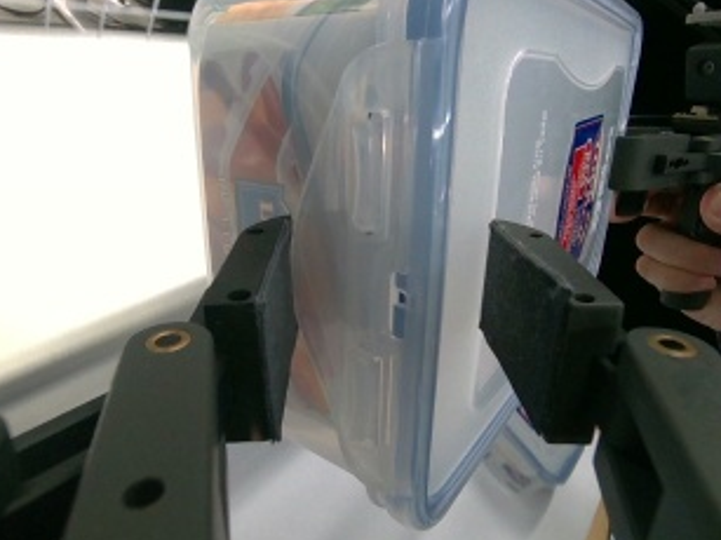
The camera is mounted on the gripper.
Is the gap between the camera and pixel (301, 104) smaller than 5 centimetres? no
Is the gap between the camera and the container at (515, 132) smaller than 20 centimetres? yes
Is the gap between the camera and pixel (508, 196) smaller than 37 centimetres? yes
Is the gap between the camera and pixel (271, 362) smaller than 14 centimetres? yes
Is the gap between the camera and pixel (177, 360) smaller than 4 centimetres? no
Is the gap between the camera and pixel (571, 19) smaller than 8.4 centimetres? no
